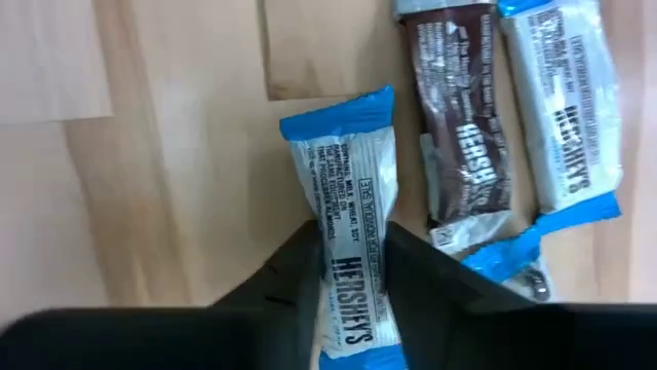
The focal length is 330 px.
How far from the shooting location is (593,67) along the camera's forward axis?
11.2 centimetres

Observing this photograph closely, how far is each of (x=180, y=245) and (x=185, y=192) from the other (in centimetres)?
1.6

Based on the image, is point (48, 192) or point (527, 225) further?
point (527, 225)

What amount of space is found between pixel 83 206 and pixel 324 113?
7.2 cm

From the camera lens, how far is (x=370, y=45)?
10.4 centimetres

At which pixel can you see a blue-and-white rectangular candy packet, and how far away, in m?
(344, 231), 0.092 m

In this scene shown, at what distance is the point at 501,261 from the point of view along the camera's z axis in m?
0.117

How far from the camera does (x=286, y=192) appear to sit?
10.4 centimetres

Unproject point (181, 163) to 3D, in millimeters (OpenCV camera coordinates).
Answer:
(-43, -6, 97)

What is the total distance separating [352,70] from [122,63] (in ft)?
0.215

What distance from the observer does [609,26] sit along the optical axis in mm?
123

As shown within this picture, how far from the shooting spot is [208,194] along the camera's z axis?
0.099 m

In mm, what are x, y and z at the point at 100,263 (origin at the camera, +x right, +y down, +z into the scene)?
(-66, 23, 95)

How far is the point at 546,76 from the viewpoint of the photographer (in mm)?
110

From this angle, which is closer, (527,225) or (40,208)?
(40,208)

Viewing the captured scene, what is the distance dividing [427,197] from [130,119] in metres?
0.094

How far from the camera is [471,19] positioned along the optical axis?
10.2cm
